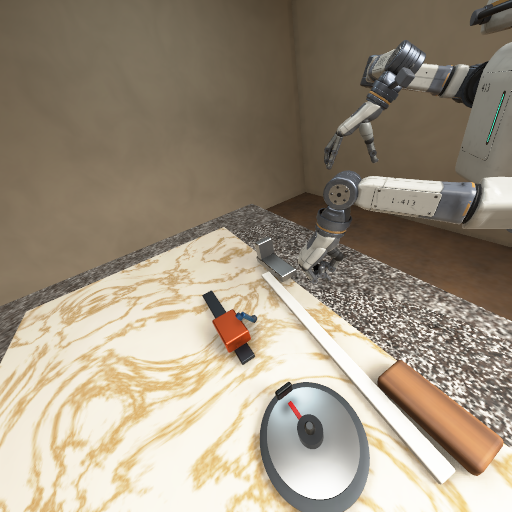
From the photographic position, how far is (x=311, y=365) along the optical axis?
1.538 ft

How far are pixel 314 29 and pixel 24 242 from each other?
11.740 feet

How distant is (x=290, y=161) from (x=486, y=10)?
268.5cm

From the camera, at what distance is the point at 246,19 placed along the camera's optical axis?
2270 millimetres

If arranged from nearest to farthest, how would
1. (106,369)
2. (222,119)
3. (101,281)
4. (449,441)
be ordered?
(449,441), (106,369), (101,281), (222,119)

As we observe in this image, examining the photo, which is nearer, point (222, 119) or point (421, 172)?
point (421, 172)

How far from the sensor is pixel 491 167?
21.12 inches

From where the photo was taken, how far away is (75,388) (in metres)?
0.535

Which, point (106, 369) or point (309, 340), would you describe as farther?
point (106, 369)

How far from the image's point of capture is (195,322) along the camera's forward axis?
63.3cm

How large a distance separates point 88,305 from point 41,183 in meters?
1.968

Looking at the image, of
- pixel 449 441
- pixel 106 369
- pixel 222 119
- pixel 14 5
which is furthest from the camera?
pixel 222 119

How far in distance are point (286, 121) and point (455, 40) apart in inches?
68.00

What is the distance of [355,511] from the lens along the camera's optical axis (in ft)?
0.979

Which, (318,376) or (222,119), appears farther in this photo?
(222,119)

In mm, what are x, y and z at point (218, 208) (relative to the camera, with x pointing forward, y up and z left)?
(2940, 626, 494)

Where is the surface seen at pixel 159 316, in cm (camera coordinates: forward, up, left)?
(68.2, -18.5, 29.5)

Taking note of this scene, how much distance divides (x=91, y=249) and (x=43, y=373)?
221.1cm

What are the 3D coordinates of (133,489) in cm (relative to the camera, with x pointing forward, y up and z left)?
(36.2, -37.9, 19.9)

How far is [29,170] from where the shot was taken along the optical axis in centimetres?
193.1

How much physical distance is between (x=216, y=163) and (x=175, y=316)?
241.9 cm

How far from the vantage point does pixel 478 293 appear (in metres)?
1.461

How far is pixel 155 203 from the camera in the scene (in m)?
2.536
